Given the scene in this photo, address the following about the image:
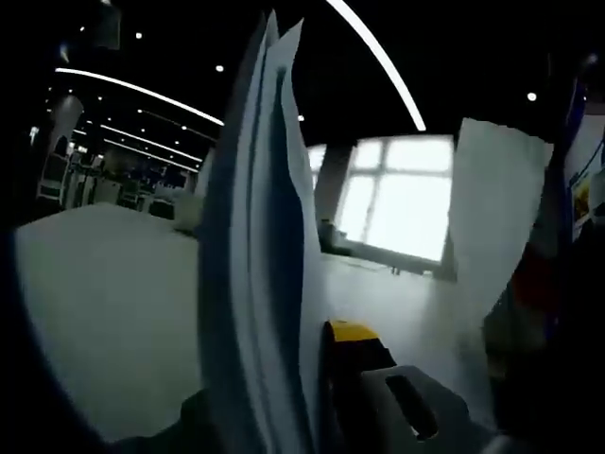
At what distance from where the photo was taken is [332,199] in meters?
3.415

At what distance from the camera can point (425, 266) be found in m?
2.203

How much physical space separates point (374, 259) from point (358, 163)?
1646 mm

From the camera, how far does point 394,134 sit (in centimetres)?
288.7

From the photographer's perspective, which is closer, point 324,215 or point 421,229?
point 421,229

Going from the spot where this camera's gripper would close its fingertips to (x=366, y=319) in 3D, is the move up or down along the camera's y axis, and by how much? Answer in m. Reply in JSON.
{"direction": "down", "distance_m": 0.107}

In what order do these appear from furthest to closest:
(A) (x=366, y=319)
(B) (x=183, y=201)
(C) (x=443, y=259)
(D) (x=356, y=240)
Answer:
(D) (x=356, y=240) > (C) (x=443, y=259) > (B) (x=183, y=201) > (A) (x=366, y=319)

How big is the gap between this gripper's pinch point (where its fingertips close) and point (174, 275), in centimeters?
25.1

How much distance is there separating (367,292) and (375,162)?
2.901m

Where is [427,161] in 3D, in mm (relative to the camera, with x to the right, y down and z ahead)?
(1582, -952, 2452)

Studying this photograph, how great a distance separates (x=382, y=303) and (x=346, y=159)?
329.0 centimetres

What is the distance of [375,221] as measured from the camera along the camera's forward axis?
9.247 feet

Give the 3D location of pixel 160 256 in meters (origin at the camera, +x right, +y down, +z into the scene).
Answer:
(-0.303, 0.057, 0.291)

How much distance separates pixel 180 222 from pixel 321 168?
3372 mm

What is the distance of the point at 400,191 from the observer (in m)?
2.655

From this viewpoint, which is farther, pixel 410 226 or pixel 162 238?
pixel 410 226

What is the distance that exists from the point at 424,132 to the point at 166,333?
133.90 inches

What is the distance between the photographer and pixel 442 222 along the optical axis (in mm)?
2174

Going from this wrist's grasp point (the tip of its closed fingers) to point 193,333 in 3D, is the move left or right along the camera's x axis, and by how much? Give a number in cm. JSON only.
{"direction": "left", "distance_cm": 11.2}

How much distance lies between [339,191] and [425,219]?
1.526 metres

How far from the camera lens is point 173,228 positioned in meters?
0.635

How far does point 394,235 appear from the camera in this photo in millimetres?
2578

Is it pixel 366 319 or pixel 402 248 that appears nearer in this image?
pixel 366 319

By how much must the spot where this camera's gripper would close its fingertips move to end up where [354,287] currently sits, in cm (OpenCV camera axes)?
(10.9, 12.6, 44.3)

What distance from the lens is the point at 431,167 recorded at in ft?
7.880

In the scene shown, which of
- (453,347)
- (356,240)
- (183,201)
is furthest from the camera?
(356,240)

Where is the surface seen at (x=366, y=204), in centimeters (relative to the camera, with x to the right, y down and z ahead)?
(73.9, -34.5, 298.1)
